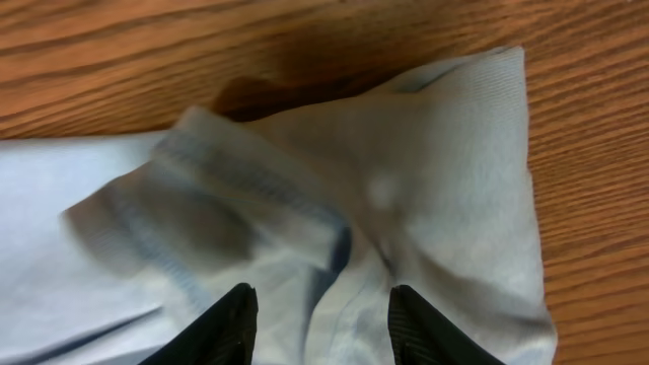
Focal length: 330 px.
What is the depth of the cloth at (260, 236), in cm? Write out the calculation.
Actual size ≈ 13.4 cm
Edge pixels: (93, 256), (532, 205)
Apparent size = √((532 − 93)² + (256 − 205)²) = 442 px
Distance = focal length × actual size ÷ apparent size = 330 × 13.4 ÷ 442 = 10.0 cm
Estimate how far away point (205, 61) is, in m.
0.111
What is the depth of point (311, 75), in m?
0.111
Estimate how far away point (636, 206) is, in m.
0.126
